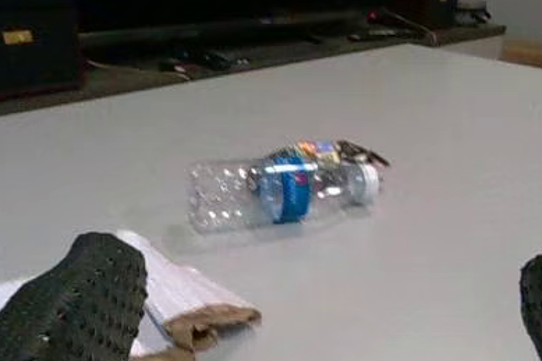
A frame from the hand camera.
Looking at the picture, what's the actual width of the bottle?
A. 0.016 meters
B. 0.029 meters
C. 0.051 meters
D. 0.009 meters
C
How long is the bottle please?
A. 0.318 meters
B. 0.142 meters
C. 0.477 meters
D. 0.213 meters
B
